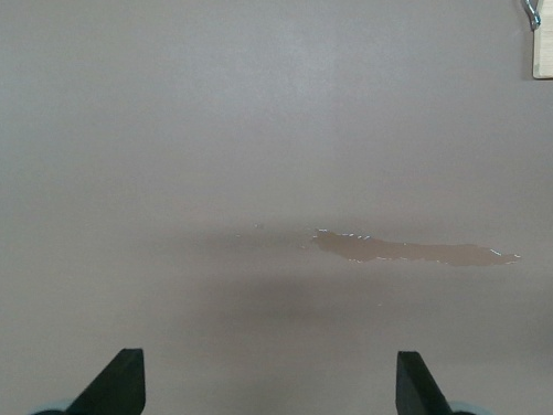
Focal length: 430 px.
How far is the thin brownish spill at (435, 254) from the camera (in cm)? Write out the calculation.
True span ~ 27.6 cm
Endpoints: (313, 242), (515, 262)
Span in pixels = sqrt((515 - 313)**2 + (262 - 242)**2) = 203 px
Depth = focal length * true span / span in pixels = 430 * 27.6 / 203 = 58.5 cm
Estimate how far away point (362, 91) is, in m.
0.548
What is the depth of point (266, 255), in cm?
58.2
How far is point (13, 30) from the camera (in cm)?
54.3
